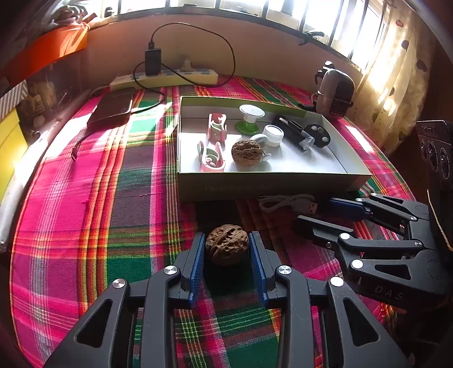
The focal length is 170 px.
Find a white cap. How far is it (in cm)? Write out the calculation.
Position in the image: (273, 135)
Opposite edges: (262, 132), (282, 139)
Size in pixels = √((282 − 262)² + (139 − 132)²) = 21 px
Real size ≈ 2.7 cm
Distance from the camera = focal length × real size ÷ size in pixels = 170 × 2.7 ÷ 21 = 21.9 cm
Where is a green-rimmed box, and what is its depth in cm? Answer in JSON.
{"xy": [268, 185], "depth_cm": 14.6}
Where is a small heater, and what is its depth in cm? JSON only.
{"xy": [335, 94], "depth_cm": 29.4}
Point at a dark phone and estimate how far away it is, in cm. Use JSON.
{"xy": [111, 109], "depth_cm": 21.4}
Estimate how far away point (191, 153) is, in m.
0.184
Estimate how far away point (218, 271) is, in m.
0.116
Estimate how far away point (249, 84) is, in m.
0.413
